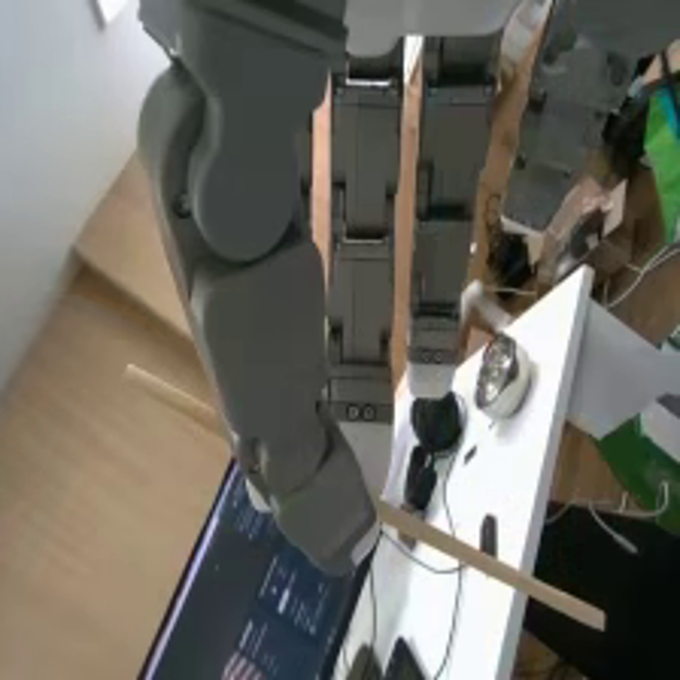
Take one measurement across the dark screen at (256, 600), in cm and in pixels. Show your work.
Actual span ≈ 31.5 cm
Opposite edges: (186, 570), (340, 636)
Span in the image = sqrt((340 - 186)^2 + (636 - 570)^2) = 168 px
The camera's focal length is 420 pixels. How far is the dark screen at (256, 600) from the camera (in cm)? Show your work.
Distance = focal length * actual span / span in the image = 420 * 31.5 / 168 = 78.8 cm
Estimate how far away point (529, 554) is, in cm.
52.4
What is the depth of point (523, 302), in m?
2.84
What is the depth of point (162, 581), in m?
2.29
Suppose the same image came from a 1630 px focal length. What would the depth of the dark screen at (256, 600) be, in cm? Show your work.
Distance = focal length * actual span / span in the image = 1630 * 31.5 / 168 = 305.6 cm
